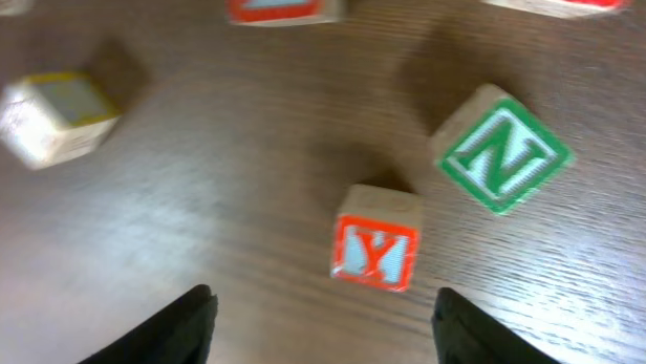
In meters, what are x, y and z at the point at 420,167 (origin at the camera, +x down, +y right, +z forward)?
(-0.006, 0.042, 0.147)

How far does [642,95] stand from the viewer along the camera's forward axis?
0.389ft

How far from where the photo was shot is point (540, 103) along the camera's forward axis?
12.7cm

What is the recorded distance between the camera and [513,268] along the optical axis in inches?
6.01

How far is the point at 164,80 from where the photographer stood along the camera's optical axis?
162 mm

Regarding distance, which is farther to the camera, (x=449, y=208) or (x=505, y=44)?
(x=449, y=208)

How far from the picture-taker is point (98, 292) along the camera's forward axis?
0.762 ft

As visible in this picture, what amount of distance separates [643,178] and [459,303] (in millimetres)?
104

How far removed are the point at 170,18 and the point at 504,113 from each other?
0.142 meters

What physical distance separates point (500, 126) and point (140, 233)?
19.7cm

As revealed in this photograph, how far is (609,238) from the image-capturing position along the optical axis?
0.138 m

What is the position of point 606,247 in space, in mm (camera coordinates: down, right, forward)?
(27, 117, 140)

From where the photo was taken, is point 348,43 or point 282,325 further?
point 282,325

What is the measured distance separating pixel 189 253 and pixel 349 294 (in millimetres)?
95

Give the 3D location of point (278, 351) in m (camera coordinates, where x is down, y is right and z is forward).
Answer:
(0.105, -0.028, 0.210)

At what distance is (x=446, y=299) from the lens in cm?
8.6

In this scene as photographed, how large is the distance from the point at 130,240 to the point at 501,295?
207mm

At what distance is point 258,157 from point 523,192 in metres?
0.112

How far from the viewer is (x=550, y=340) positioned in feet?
0.530

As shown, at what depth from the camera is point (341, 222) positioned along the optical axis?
0.129 m

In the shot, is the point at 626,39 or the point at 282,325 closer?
the point at 626,39

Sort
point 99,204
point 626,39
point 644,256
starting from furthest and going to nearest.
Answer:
point 99,204 → point 644,256 → point 626,39

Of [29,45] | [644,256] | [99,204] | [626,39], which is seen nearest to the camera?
[626,39]
